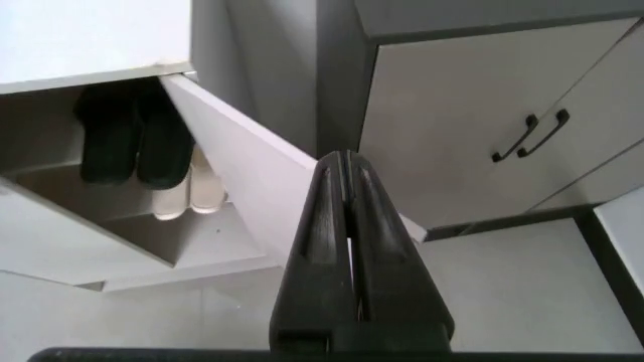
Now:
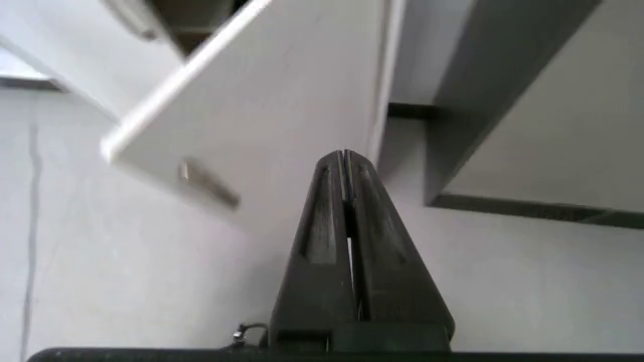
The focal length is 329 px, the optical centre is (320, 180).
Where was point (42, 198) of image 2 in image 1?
out of view
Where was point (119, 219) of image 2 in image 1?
out of view
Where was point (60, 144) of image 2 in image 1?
out of view
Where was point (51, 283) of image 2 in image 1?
out of view
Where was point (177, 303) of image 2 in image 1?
out of view
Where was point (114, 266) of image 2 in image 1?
out of view
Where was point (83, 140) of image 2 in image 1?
out of view
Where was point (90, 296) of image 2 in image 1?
out of view
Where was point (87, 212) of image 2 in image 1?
out of view
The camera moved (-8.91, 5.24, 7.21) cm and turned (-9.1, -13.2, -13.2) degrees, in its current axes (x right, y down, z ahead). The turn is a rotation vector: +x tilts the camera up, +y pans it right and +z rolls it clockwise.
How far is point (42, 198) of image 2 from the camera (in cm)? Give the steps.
Match in image 1: out of view, so can't triangulate
Depth ≈ 115.4 cm
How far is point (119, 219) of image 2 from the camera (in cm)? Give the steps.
Match in image 1: out of view, so can't triangulate
Depth ≈ 108.1 cm
